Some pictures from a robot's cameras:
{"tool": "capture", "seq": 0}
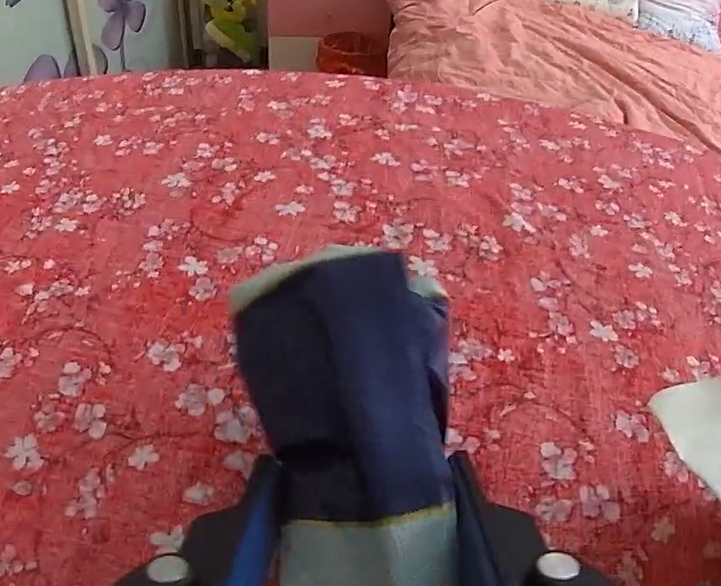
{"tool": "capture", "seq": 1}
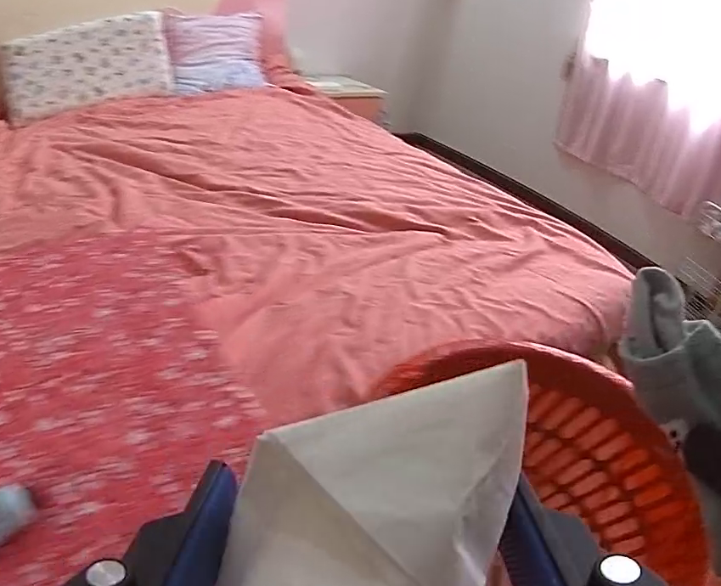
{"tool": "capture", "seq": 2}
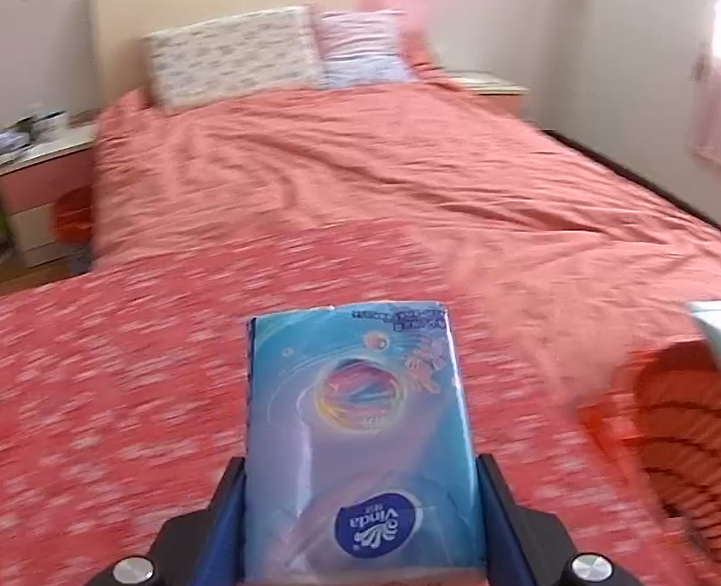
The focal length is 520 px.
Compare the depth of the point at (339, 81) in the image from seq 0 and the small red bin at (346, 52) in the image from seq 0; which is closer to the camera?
The point at (339, 81) in the image from seq 0.
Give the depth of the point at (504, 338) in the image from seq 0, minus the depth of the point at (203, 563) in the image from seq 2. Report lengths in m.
0.090 meters.
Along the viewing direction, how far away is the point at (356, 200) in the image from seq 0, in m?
0.213 meters.
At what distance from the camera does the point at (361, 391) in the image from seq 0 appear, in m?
0.105 meters.
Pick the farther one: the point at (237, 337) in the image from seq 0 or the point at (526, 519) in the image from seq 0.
The point at (237, 337) in the image from seq 0.
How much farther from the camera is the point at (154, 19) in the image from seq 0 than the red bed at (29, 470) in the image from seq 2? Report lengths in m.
1.356 meters.
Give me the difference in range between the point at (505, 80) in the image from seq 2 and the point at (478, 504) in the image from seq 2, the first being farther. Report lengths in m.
2.659 meters.
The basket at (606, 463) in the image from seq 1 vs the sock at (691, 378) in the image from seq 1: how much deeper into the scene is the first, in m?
0.238 meters.
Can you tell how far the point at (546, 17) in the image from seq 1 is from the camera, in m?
2.322 meters.
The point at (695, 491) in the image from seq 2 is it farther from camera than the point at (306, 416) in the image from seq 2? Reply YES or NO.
YES.
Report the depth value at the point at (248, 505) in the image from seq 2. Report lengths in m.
0.099 meters.
